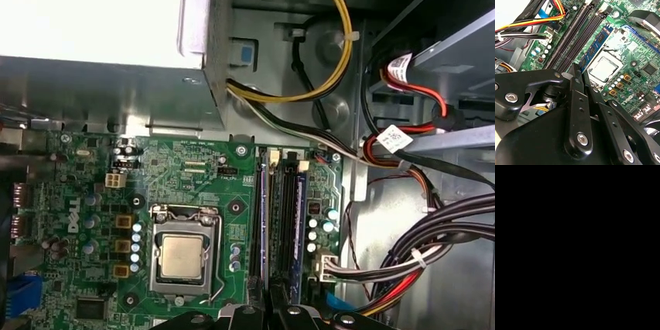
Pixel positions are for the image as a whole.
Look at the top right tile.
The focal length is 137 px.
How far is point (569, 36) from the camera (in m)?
0.20
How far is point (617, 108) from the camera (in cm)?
11.6
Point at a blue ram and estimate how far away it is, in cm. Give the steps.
Location: (596, 43)
Edges: (581, 69), (610, 25)
Apparent span = √((610 − 581)² + (69 − 25)²) = 53 px
Actual span ≈ 5.6 cm
Depth = focal length × actual span ÷ apparent span = 137 × 5.6 ÷ 53 = 14.5 cm
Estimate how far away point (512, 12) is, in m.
0.21
